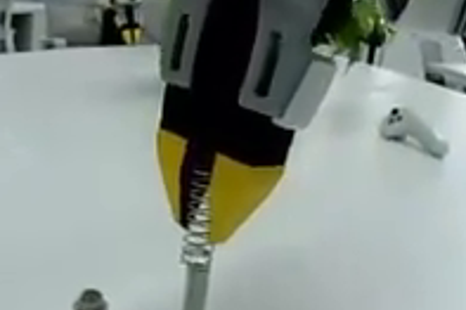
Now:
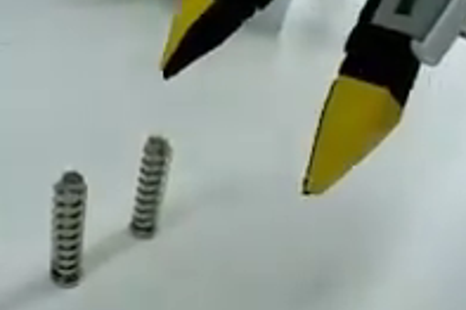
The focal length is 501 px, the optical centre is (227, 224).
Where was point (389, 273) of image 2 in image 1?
out of view
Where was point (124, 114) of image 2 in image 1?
[143, 222]
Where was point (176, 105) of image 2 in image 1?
hidden
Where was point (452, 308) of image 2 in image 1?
out of view
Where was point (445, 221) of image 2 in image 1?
out of view
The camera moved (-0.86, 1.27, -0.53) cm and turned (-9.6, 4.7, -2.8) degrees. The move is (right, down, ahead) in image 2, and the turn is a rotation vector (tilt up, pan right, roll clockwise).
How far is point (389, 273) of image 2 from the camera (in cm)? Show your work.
Same point in image 1: out of view, so can't triangulate
Depth ≈ 31.1 cm
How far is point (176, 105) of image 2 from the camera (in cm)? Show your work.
Same point in image 1: hidden, so can't triangulate
Depth ≈ 44.8 cm
